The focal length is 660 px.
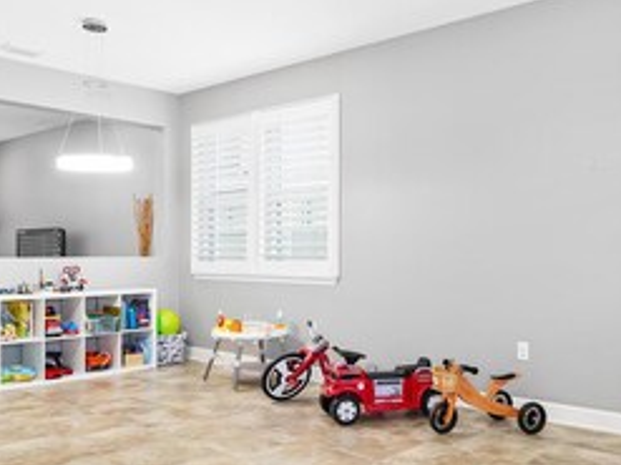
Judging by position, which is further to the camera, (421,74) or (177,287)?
(177,287)

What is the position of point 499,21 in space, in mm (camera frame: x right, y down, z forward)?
(1351, -1489, 4594)

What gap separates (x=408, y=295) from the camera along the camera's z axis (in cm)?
506

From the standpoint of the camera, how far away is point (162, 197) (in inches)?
282

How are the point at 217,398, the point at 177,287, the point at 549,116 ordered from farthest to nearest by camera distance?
1. the point at 177,287
2. the point at 217,398
3. the point at 549,116

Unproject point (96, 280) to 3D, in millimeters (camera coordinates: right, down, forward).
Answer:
(-2089, 485, 6637)

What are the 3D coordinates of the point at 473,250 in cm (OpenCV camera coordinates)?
(120, 13, 468)

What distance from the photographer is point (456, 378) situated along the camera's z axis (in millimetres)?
4062

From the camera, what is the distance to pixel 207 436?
4076 millimetres

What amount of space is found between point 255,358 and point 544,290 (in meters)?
3.05

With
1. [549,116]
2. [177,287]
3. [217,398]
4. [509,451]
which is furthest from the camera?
[177,287]

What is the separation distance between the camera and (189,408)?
15.7ft

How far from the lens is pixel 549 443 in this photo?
3.76 meters

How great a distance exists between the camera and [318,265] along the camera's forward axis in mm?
5720

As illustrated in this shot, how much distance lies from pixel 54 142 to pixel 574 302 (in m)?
7.56

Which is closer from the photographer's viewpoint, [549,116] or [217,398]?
[549,116]

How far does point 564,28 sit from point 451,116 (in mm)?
987

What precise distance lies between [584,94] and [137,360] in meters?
4.65

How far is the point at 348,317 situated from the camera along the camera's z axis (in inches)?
216

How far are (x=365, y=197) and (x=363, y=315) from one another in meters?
0.97

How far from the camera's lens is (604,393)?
13.1 feet

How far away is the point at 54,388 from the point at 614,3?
16.9 ft

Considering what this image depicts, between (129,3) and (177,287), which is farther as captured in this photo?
(177,287)
